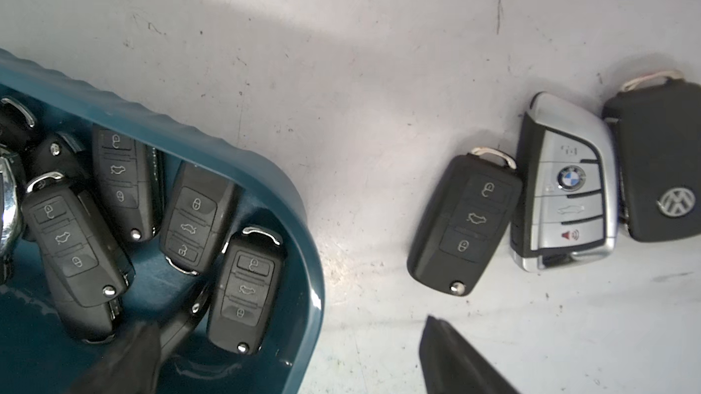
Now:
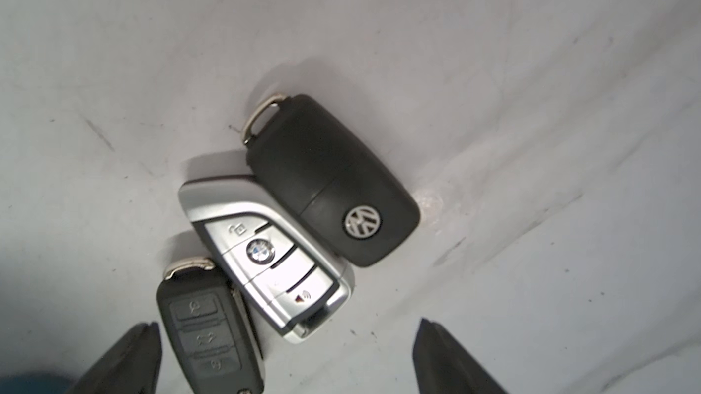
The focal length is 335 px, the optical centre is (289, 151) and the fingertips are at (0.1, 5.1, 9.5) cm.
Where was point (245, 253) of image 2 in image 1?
[557, 172]
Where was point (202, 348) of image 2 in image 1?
[466, 225]
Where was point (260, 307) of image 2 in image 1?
[530, 223]
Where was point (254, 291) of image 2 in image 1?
[538, 206]
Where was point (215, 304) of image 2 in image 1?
[505, 196]
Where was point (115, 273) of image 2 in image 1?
[407, 127]
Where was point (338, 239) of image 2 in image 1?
[640, 205]
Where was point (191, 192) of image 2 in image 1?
[553, 100]
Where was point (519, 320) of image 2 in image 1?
[676, 367]
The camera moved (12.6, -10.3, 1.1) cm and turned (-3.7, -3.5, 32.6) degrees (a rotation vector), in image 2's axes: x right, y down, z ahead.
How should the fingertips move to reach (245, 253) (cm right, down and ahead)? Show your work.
Match in image 1: (557, 172)
Lens distortion: small
Corrected for the turn = (557, 172) rotated by (3.7, 3.5, -32.6) degrees = (555, -11)
Shift in x = 555 - 245 = 310 px
Pixels from centre = 555 - 289 = 266 px
Depth = (focal length * move right - pixels from centre * move ahead) / shift = (335 * 12.6 - 266 * 1.1) / 310 = (4221 - 292.6) / 310 = 3928.4 / 310 = 12.7 cm
Right of the camera ~ -1.7 cm
Down from the camera ~ 3.6 cm
From the fingertips = (right, down, depth) - fingertips = (-1.7, 3.6, 12.7) - (0.1, 5.1, 9.5) = (-1.8, -1.5, 3.2) cm
Between the fingers? no
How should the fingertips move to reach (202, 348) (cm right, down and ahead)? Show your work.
Match in image 1: (466, 225)
Lens distortion: small
Corrected for the turn = (466, 225) rotated by (3.7, 3.5, -32.6) degrees = (498, 90)
Shift in x = 498 - 202 = 296 px
Pixels from centre = 498 - 289 = 209 px
Depth = (focal length * move right - pixels from centre * move ahead) / shift = (335 * 12.6 - 209 * 1.1) / 296 = (4221 - 229.9) / 296 = 3991.1 / 296 = 13.5 cm
Right of the camera ~ -3.5 cm
Down from the camera ~ 7.4 cm
From the fingertips = (right, down, depth) - fingertips = (-3.5, 7.4, 13.5) - (0.1, 5.1, 9.5) = (-3.6, 2.3, 4.0) cm
Between the fingers? no
